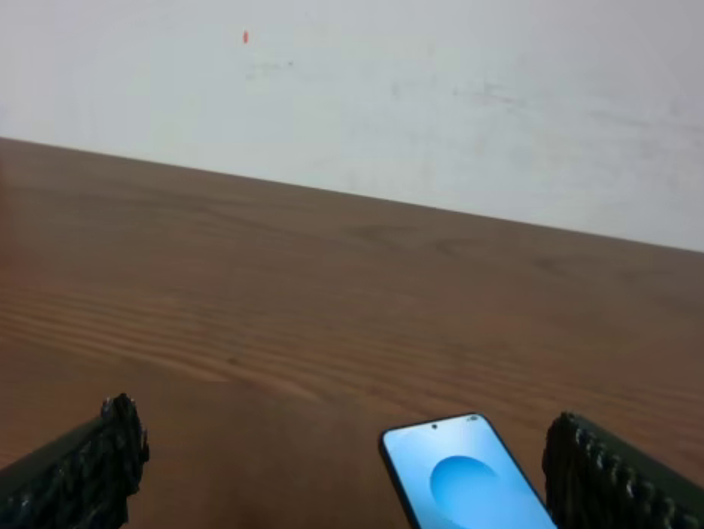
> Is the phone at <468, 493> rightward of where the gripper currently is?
Yes
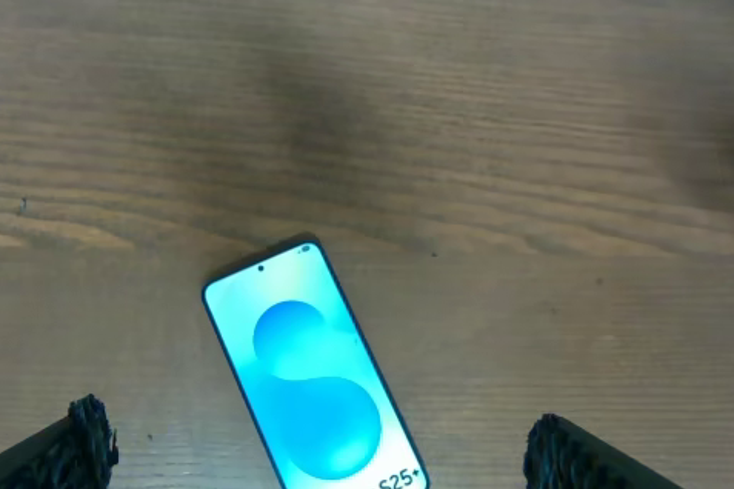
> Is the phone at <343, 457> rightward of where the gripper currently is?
Yes
